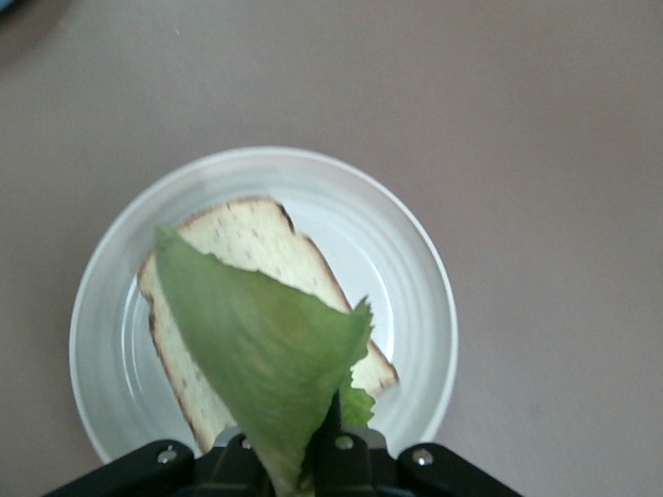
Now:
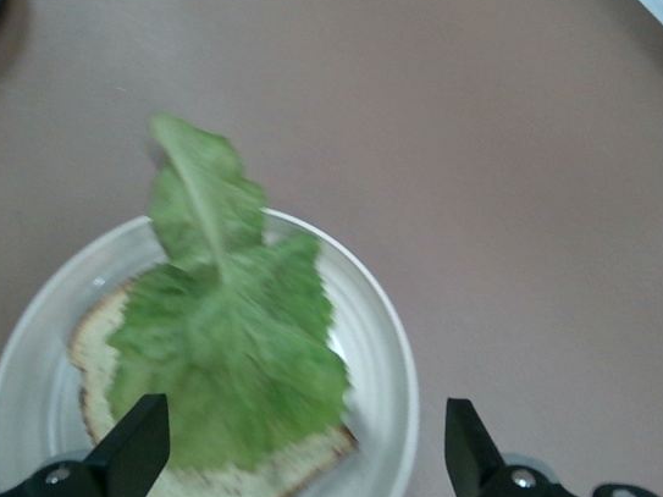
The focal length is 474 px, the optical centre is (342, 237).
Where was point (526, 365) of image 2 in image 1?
[557, 317]
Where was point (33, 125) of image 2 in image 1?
[94, 63]
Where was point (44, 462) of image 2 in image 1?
[118, 377]
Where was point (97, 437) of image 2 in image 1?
[164, 357]
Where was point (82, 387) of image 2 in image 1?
[151, 313]
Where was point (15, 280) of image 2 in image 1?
[83, 213]
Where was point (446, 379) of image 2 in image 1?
[482, 327]
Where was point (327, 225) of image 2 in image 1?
[376, 175]
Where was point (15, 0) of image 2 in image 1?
out of view
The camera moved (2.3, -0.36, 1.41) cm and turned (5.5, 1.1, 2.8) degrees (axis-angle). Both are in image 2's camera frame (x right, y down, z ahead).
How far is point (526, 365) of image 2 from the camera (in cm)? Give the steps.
In image 1: (557, 317)
Lens distortion: small
Corrected for the turn = (557, 317) rotated by (-5.5, -1.1, -2.8) degrees = (555, 353)
Disparity in x = 555 - 526 = 29 px
Pixels from centre = 555 - 342 = 213 px
Depth = (focal length * move right - pixels from centre * move ahead) / disparity = (474 * 2.3 - 213 * 1.41) / 29 = (1090.2 - 300.33) / 29 = 789.87 / 29 = 27.2 cm
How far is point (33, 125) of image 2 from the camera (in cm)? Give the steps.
In image 1: (94, 63)
Lens distortion: small
Corrected for the turn = (94, 63) rotated by (-5.5, -1.1, -2.8) degrees = (83, 124)
Disparity in x = 83 - 33 = 50 px
Pixels from centre = 83 - 342 = -259 px
Depth = (focal length * move right - pixels from centre * move ahead) / disparity = (474 * 2.3 - (-259) * 1.41) / 50 = (1090.2 - (-365.19)) / 50 = 1455.39 / 50 = 29.1 cm
